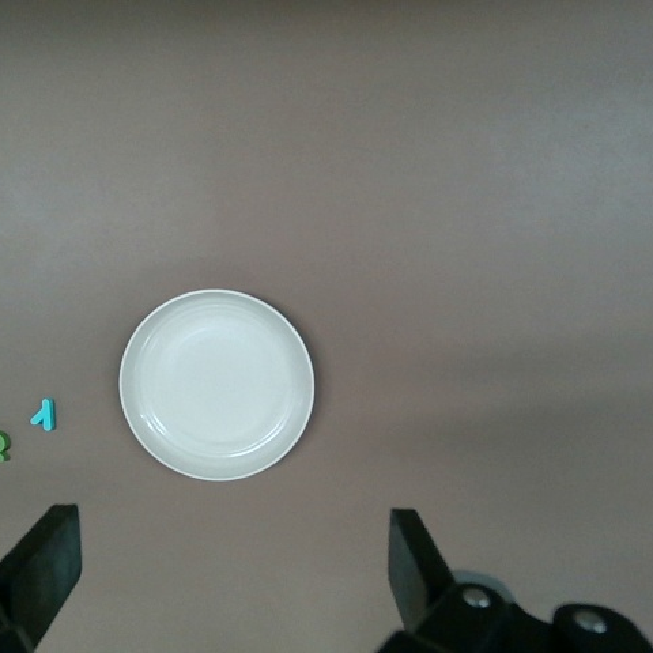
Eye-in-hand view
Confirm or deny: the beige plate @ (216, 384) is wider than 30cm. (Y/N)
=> N
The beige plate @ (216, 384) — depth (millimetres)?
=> about 553mm
